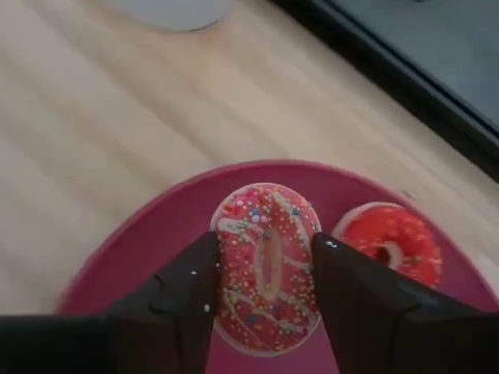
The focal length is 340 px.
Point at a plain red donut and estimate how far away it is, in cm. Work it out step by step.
Pixel: (387, 241)
Edge pixels: (349, 211), (442, 262)
Span in pixels = sqrt((442 - 349)**2 + (262 - 211)**2) = 106 px
Actual span ~ 4.7 cm
Depth = focal length * actual span / span in pixels = 340 * 4.7 / 106 = 15.1 cm
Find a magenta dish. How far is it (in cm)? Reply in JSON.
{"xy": [130, 264], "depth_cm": 12.6}
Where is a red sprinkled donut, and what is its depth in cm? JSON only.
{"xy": [265, 222], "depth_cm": 10.5}
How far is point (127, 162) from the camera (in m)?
0.156
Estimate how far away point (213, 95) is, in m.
0.187
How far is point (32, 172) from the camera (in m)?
0.141
